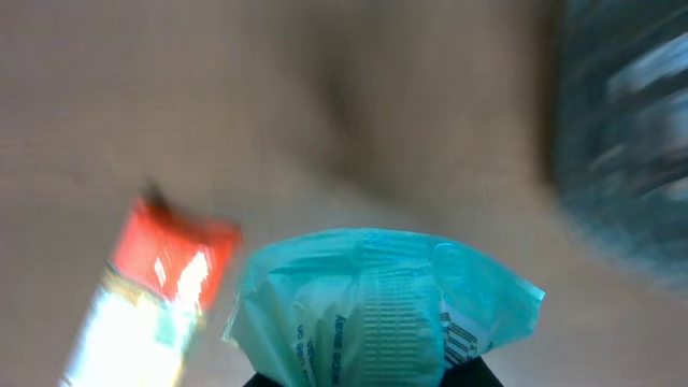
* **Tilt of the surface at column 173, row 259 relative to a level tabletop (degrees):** 17 degrees
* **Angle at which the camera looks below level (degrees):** 87 degrees
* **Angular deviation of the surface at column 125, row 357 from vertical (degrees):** 80 degrees
